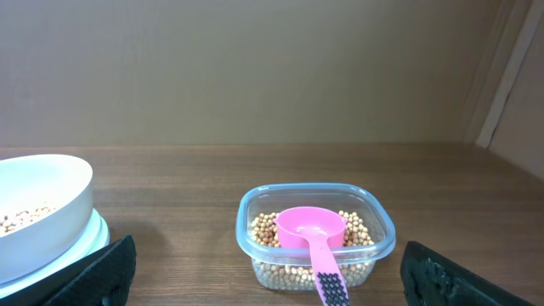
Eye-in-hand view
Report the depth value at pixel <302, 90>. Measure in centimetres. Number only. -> 58.8
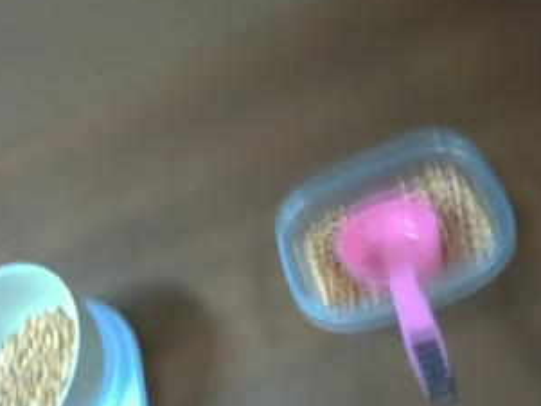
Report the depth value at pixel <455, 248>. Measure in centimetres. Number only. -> 42.3
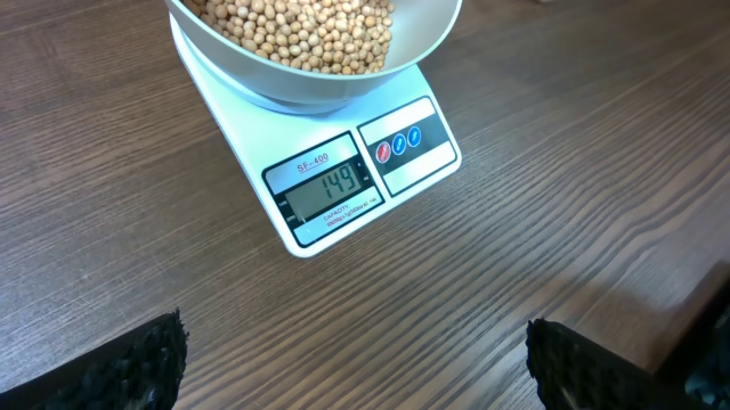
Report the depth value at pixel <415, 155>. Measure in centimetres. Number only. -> 27.2
